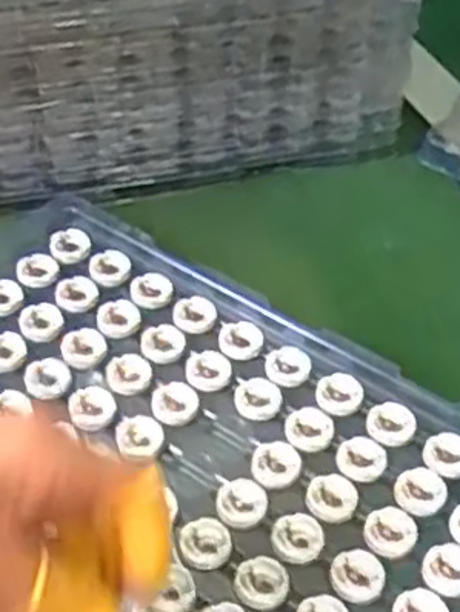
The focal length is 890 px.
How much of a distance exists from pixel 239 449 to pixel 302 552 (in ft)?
0.210

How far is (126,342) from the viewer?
0.490 meters

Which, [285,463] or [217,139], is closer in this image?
[285,463]

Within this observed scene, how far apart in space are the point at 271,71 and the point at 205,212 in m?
0.100

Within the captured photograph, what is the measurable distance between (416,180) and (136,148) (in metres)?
0.187

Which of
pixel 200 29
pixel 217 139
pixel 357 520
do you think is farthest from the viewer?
pixel 217 139

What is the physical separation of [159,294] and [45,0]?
6.40 inches

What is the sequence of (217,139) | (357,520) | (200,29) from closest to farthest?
1. (357,520)
2. (200,29)
3. (217,139)

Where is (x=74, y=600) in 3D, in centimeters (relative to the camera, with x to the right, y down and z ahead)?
(-5.3, 10.1, 29.6)

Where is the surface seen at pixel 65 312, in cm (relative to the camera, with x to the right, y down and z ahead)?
(-9.2, 0.5, 50.2)

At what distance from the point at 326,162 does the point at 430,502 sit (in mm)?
277

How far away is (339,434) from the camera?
43.9cm

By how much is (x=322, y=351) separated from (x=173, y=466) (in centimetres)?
11.3

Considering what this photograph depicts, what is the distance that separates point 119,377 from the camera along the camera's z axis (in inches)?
18.20

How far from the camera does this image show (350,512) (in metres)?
0.409

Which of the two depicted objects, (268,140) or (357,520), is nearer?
(357,520)

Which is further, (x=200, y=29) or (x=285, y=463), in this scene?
(x=200, y=29)

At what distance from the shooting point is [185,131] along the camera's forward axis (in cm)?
57.1

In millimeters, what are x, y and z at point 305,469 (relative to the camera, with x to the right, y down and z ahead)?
(36, 79, 425)

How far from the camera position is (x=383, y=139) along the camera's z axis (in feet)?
2.016

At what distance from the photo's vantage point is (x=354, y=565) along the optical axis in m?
0.390

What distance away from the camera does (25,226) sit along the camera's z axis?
0.578 m

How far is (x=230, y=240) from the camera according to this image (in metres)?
0.592
